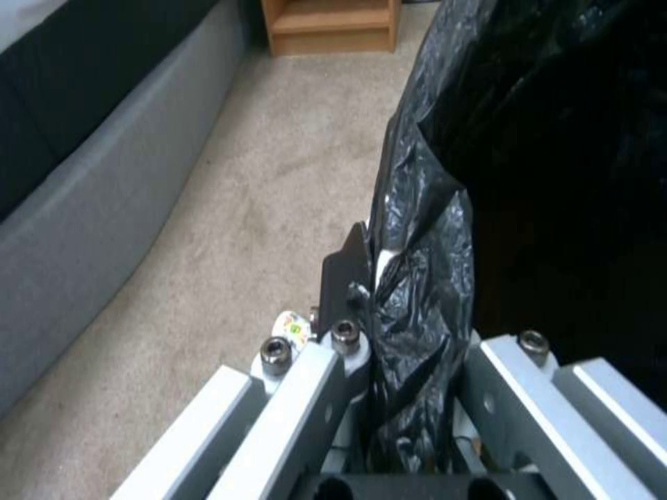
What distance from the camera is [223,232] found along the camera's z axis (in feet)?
2.23

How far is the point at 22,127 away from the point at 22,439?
336 millimetres

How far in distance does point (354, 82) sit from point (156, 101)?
51.8cm

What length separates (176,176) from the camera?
2.456 feet

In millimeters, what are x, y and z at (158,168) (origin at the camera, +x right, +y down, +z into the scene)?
(-350, -127, 682)

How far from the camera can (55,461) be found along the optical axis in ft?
1.52

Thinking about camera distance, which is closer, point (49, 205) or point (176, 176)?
point (49, 205)

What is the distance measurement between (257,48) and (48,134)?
31.13 inches

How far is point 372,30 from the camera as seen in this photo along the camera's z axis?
3.320ft

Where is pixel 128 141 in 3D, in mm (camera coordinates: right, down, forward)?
(-361, -148, 597)

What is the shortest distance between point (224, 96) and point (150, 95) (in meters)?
0.35

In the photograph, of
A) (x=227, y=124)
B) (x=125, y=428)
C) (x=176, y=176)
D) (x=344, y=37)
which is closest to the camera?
(x=125, y=428)

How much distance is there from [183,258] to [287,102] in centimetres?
46.2

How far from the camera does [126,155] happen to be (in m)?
0.59

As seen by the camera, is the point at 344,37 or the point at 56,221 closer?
the point at 56,221

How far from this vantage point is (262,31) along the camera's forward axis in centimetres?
120.8

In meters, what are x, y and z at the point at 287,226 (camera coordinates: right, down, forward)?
(-0.088, -0.038, 0.665)

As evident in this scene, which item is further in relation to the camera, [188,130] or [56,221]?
[188,130]

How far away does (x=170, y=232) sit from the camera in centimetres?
70.2

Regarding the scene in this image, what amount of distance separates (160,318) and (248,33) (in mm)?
836

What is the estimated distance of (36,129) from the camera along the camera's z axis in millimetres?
479

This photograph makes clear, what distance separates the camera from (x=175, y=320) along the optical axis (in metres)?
0.57

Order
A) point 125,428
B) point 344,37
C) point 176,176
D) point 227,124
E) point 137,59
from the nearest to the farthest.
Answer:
point 125,428 → point 137,59 → point 176,176 → point 227,124 → point 344,37
